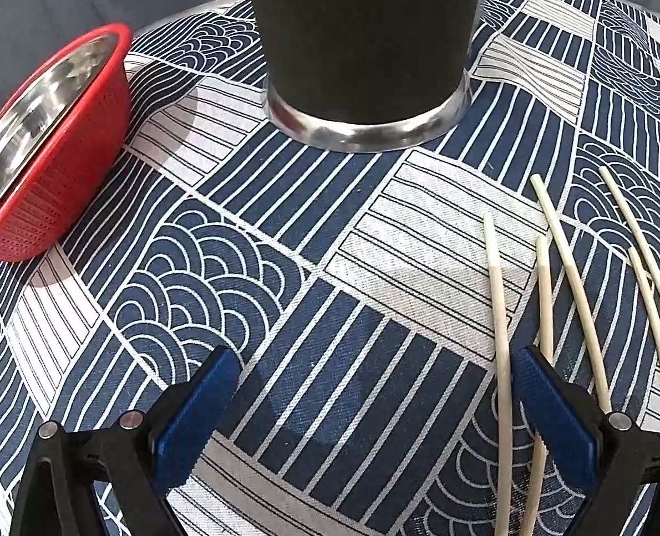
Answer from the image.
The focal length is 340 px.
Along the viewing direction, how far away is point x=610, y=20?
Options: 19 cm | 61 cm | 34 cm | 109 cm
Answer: 19 cm
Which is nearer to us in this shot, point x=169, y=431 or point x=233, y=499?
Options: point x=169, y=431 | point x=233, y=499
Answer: point x=169, y=431
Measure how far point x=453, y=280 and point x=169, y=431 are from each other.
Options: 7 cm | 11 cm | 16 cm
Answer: 11 cm
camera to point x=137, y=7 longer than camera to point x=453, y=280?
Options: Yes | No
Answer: Yes
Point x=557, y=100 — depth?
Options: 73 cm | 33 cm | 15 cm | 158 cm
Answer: 15 cm
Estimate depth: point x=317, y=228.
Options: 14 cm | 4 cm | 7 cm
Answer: 14 cm
